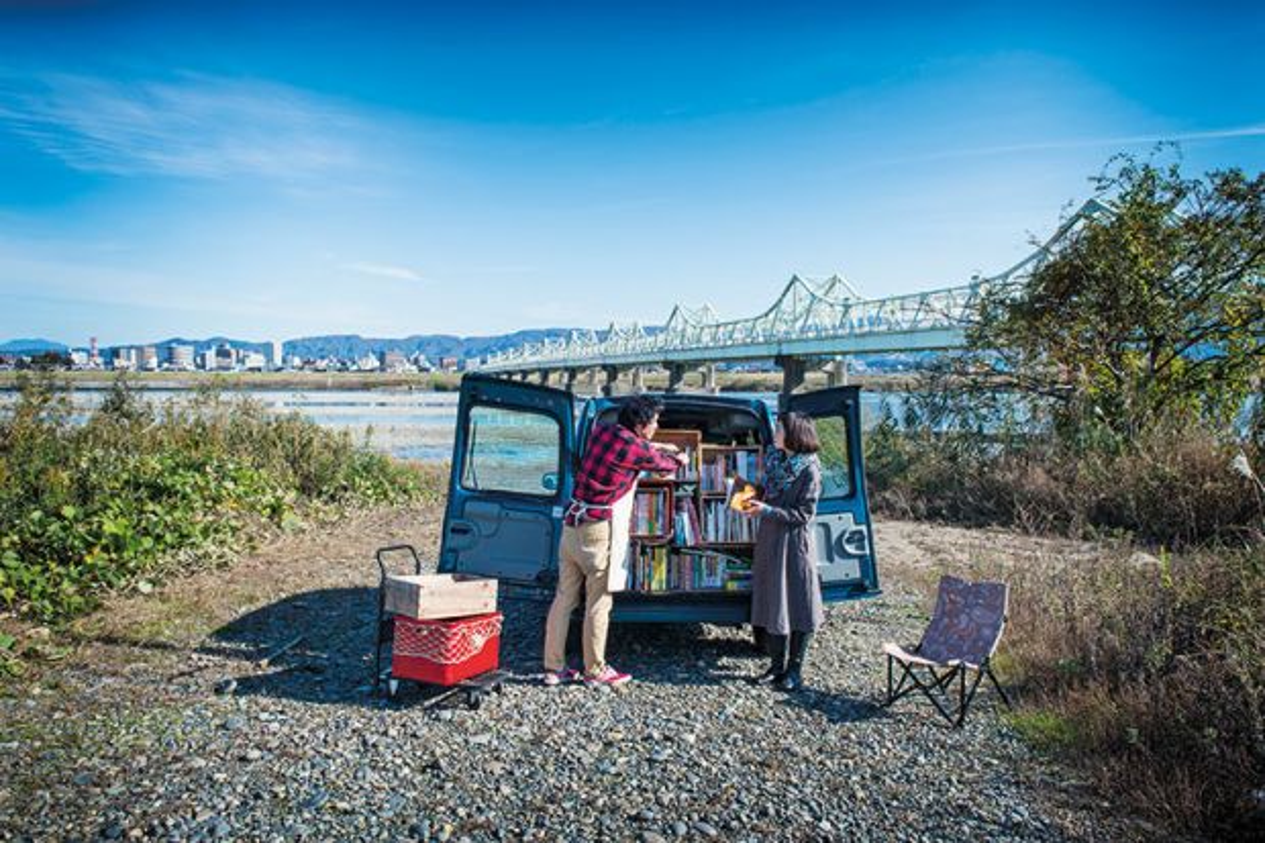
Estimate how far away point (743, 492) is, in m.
5.479
